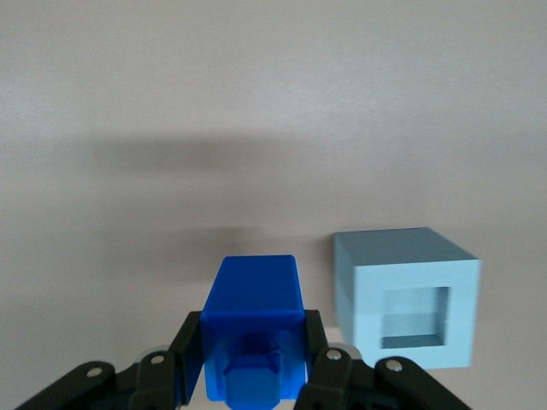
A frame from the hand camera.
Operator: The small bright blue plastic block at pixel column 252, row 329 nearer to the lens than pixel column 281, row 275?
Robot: Yes
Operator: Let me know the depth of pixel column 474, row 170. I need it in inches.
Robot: Around 11.8 in
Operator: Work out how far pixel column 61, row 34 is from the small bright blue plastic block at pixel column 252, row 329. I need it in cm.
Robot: Around 28.2 cm
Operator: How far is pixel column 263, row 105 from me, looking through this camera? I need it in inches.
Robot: Around 11.1 in
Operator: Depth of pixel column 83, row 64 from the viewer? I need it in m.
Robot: Around 0.271 m
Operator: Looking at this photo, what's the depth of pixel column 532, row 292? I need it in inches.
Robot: Around 13.0 in
